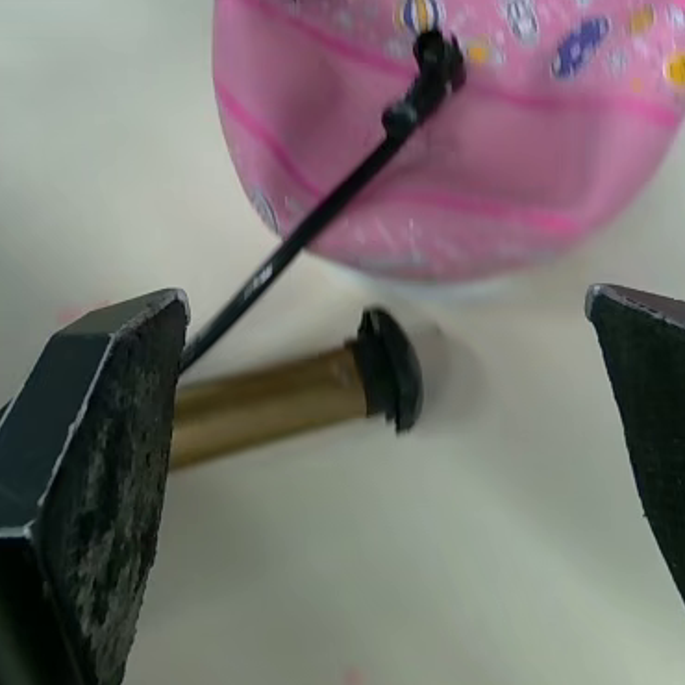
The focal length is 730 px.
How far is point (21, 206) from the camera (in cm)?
32.4
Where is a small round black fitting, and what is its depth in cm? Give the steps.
Pixel: (386, 358)
Edge pixels: (370, 307), (406, 430)
Size in pixels = √((406 − 370)² + (430 − 307)²) = 128 px
Actual size ≈ 4.5 cm
Depth = focal length × actual size / size in pixels = 730 × 4.5 / 128 = 25.7 cm
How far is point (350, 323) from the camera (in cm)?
29.2
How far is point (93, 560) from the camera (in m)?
0.064
